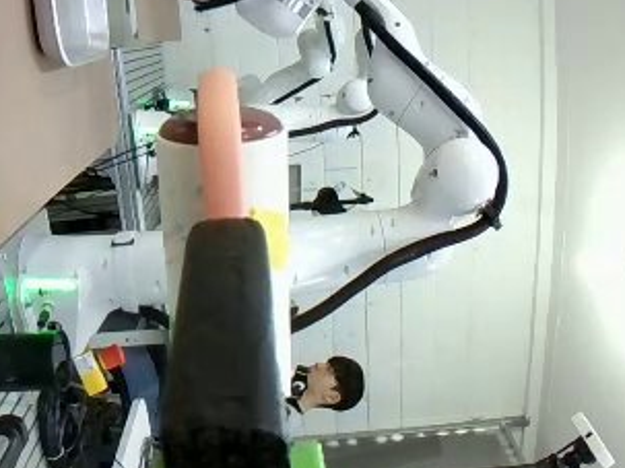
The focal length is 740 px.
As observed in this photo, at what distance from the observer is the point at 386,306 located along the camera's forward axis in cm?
450.4

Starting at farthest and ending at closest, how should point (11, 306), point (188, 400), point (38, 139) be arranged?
point (11, 306) → point (38, 139) → point (188, 400)

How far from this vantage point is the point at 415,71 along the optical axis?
42.07 inches

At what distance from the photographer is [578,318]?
12.895 ft

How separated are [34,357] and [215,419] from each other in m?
0.901

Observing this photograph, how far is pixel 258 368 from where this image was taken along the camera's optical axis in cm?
11.3

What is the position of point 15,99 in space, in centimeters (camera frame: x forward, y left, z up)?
(67.7, 28.5, 13.5)

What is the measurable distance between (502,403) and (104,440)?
3932mm

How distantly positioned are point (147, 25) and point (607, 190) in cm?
242.7

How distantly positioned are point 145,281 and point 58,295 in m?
0.129

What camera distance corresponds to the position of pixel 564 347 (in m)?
4.159

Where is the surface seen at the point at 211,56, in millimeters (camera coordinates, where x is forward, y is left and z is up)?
(3931, 531, 965)

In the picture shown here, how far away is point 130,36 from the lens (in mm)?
2103

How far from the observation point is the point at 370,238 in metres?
1.079

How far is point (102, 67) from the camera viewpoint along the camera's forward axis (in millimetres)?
1072

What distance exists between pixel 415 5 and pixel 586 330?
6.609 ft

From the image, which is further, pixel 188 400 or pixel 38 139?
pixel 38 139

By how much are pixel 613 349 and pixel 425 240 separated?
2.814 m

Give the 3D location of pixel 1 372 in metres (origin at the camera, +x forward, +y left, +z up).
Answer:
(0.900, 0.405, -0.177)

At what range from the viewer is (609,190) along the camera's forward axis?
354.6 centimetres

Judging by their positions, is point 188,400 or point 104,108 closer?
point 188,400

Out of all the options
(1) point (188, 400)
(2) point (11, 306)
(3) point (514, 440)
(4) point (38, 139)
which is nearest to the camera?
(1) point (188, 400)
